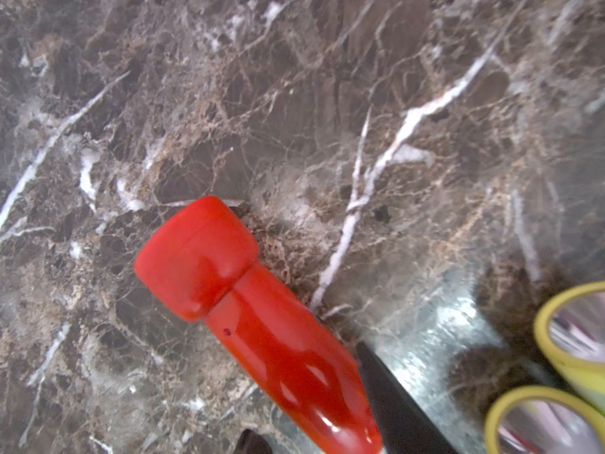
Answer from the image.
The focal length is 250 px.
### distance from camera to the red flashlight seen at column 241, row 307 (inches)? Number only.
3.8

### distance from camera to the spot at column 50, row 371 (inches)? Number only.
5.0

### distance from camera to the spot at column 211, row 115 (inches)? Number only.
4.8

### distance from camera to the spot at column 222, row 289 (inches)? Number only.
3.7

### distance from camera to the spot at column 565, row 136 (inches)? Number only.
4.8

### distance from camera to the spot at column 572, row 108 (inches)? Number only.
4.7

